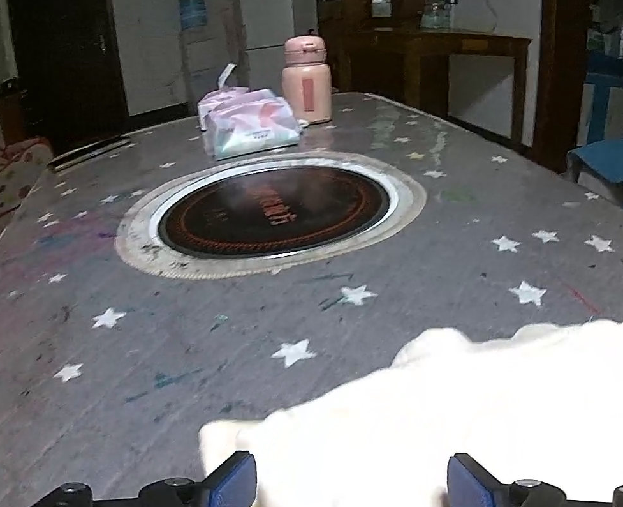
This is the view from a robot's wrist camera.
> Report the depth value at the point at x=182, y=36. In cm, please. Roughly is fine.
427
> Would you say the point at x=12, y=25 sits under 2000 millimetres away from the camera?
no
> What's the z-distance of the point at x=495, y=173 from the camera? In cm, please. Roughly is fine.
52
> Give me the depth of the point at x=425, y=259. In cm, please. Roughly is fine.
35
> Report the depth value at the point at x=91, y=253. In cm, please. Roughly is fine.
43
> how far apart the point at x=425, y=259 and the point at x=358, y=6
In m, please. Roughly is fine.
4.47
